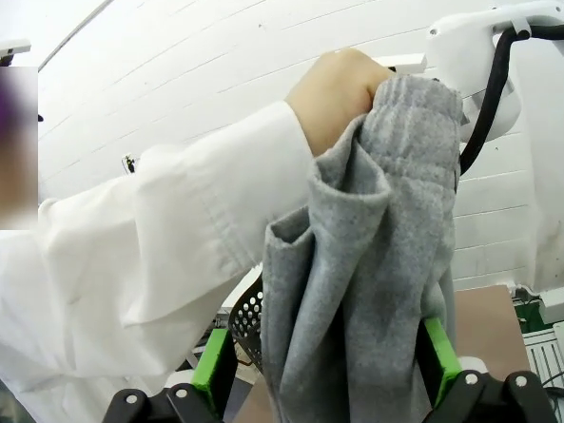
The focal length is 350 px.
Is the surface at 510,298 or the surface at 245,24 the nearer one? The surface at 510,298.
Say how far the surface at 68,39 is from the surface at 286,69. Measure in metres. Approx. 1.86 meters.
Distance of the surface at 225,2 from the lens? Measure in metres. Approx. 1.67 meters.
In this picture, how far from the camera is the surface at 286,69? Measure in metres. Approx. 1.70 meters.
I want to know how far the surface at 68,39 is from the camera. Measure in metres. Approx. 2.10 meters.
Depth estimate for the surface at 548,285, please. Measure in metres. Approx. 1.51 meters.
